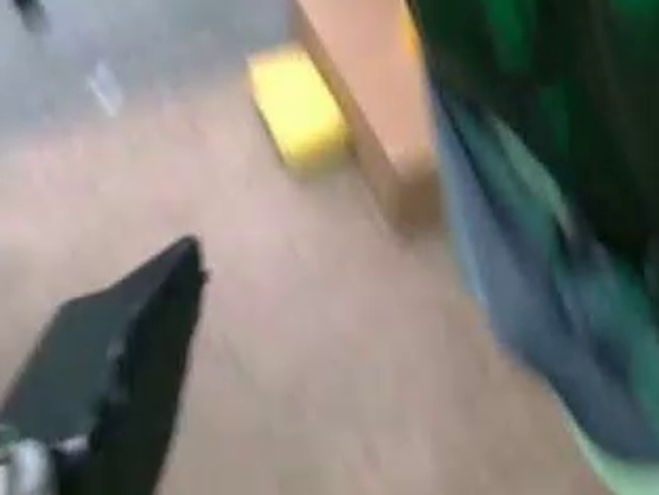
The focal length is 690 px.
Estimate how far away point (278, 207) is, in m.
0.656
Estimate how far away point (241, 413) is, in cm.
52.6
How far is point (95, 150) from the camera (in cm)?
68.5
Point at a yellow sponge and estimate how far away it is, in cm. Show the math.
Pixel: (295, 100)
Edges: (265, 123), (329, 91)
Size in the image = sqrt((329 - 265)^2 + (123 - 91)^2) = 72 px
Physical size: about 7.0 cm
Distance = focal length * physical size / size in the image = 690 * 7.0 / 72 = 67.1 cm
